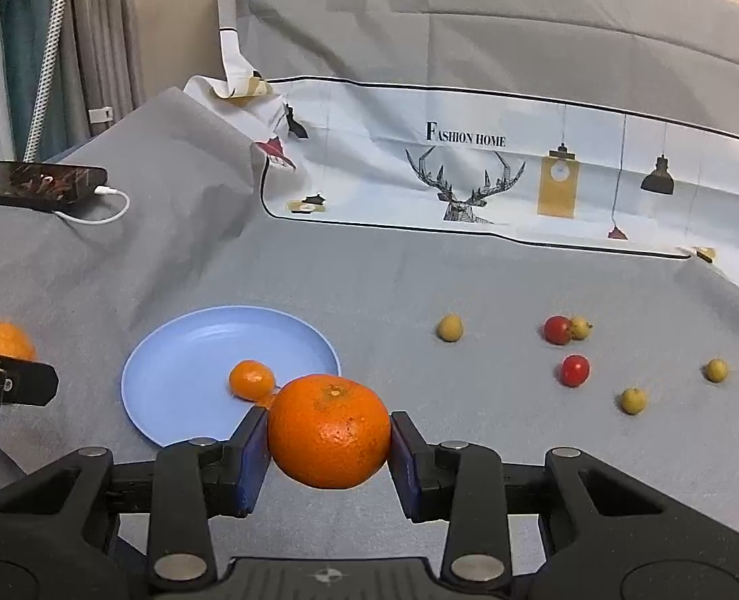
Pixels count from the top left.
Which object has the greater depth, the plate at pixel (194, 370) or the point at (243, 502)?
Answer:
plate at pixel (194, 370)
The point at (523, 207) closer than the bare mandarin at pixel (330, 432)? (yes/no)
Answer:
No
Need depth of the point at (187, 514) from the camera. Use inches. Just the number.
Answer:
2.7
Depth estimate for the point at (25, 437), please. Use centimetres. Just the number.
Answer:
30.8
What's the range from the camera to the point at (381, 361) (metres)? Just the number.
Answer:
0.506
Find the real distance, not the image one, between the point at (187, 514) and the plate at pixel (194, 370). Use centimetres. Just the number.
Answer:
41.6
